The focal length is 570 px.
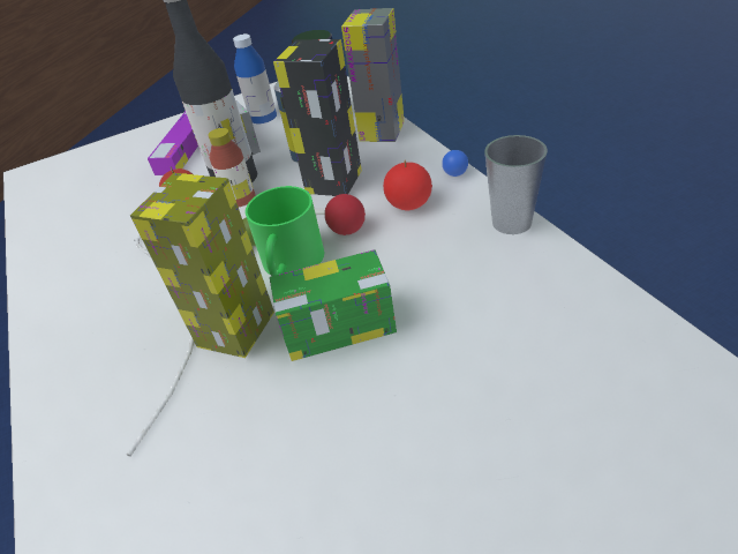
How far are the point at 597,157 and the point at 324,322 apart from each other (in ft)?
7.15

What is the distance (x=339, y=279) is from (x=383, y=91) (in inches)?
16.73

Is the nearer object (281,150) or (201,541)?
(201,541)

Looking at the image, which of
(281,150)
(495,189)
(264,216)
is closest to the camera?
(495,189)

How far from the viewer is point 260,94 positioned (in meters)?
1.05

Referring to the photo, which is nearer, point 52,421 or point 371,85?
point 52,421

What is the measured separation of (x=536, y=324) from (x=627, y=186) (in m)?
1.89

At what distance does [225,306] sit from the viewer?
0.60 metres

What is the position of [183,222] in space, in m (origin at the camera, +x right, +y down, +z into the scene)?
(-0.171, -0.051, 0.525)

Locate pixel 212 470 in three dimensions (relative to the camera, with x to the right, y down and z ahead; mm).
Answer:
(-152, 188, 554)

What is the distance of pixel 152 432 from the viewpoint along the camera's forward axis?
0.60m

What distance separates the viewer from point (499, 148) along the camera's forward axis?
2.399 ft

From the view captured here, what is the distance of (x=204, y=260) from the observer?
556 mm

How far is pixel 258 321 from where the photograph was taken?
67.1 centimetres

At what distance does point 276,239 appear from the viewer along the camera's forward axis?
0.70 meters

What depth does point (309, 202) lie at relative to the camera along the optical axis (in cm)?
71.7

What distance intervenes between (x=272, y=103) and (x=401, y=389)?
2.288 ft
